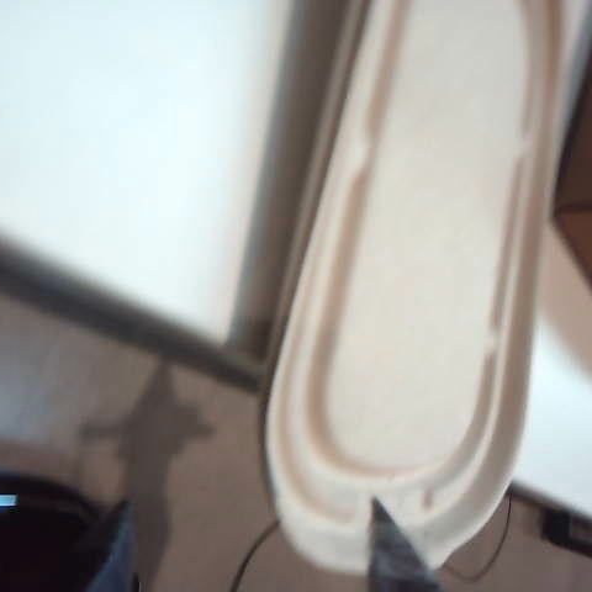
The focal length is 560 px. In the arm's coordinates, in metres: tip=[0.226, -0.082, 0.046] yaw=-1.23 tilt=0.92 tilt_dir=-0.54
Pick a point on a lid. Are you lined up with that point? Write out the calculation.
Lid: pixel (419, 284)
Where the gripper would land if it went straight down: (157, 481)
Error right in the picture ≈ 0.079 m
Error up in the picture ≈ 0.045 m
Picture right, in the arm's axes = (cos(yaw), sin(yaw)) = (cos(-1.23), sin(-1.23)) = (0.334, -0.942)
Picture up, in the arm's axes = (-sin(yaw), cos(yaw)) = (0.942, 0.334)
Move = error right · picture right + error up · picture up = 0.079 · (0.334, -0.942) + 0.045 · (0.942, 0.334) = (0.069, -0.059) m
Target = tip + move = (0.226, -0.082) + (0.069, -0.059) = (0.295, -0.141) m
Length of the move = √(0.069² + (-0.059)²) = 0.091 m
Lined up (within 0.02 m)? 0.091 ≥ 0.02, so no
